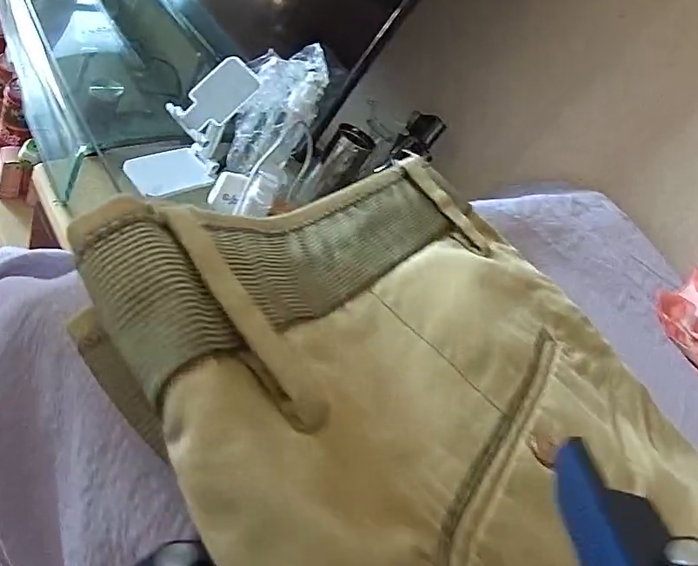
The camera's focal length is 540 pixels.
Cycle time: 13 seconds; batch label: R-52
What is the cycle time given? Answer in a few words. 13 seconds
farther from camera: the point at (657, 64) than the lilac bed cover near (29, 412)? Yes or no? Yes
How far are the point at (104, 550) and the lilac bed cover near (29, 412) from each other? 0.04 meters
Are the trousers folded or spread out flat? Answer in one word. Folded
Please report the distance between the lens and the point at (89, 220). 0.12 meters
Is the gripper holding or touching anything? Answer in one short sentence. The blue gripper tip appears to be at or very near the tan trousers, but it isn't clearly gripping them.
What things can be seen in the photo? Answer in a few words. Trousers, lilac cloth, glass panel, white plastic items, clear plastic wrap
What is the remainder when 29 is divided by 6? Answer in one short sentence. The remainder is 5.
